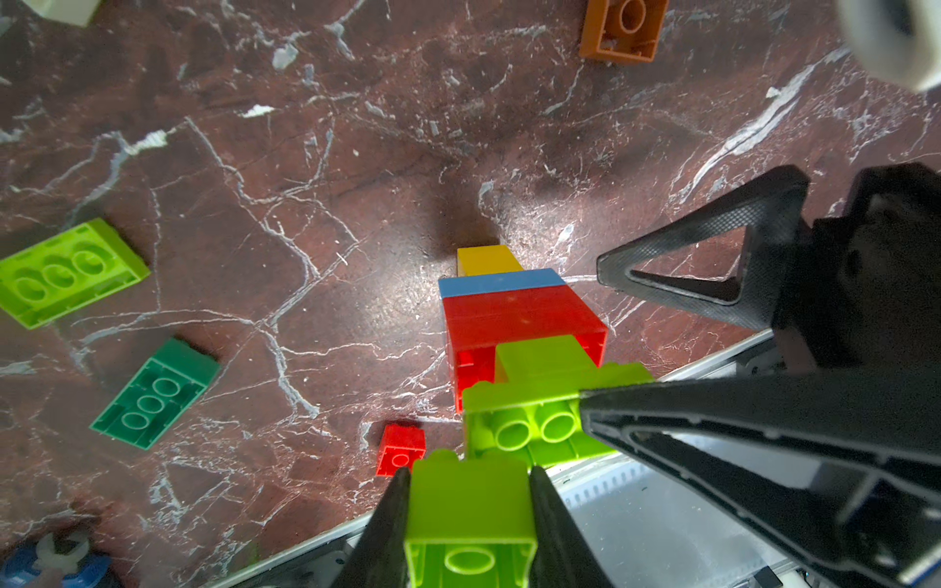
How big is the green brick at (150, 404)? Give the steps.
Actual size ≈ 6.9 cm
Edge pixels: (120, 439), (196, 352)
Size in the image = √((196 − 120)² + (439 − 352)²) = 116 px
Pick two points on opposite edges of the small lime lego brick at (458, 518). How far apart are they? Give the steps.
Actual size ≈ 3.0 cm
Edge pixels: (408, 518), (533, 518)
Size in the image = 533 − 408 = 125 px
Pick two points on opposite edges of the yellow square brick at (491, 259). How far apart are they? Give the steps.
Actual size ≈ 3.4 cm
Edge pixels: (457, 262), (514, 258)
Size in the image = √((514 − 457)² + (262 − 258)²) = 57 px
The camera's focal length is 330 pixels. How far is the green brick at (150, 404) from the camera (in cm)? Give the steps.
Depth = focal length × actual size ÷ size in the image = 330 × 6.9 ÷ 116 = 19.6 cm
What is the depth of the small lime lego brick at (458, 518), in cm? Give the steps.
Depth = focal length × actual size ÷ size in the image = 330 × 3.0 ÷ 125 = 7.9 cm
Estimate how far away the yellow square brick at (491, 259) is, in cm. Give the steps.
Depth = focal length × actual size ÷ size in the image = 330 × 3.4 ÷ 57 = 19.7 cm
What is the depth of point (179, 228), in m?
0.177
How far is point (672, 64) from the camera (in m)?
0.189
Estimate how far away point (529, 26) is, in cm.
16.8
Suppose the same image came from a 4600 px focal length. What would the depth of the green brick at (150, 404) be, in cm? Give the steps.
Depth = focal length × actual size ÷ size in the image = 4600 × 6.9 ÷ 116 = 273.6 cm
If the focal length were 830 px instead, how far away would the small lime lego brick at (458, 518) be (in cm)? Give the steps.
Depth = focal length × actual size ÷ size in the image = 830 × 3.0 ÷ 125 = 19.9 cm
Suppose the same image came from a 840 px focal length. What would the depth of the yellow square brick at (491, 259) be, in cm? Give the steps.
Depth = focal length × actual size ÷ size in the image = 840 × 3.4 ÷ 57 = 50.1 cm
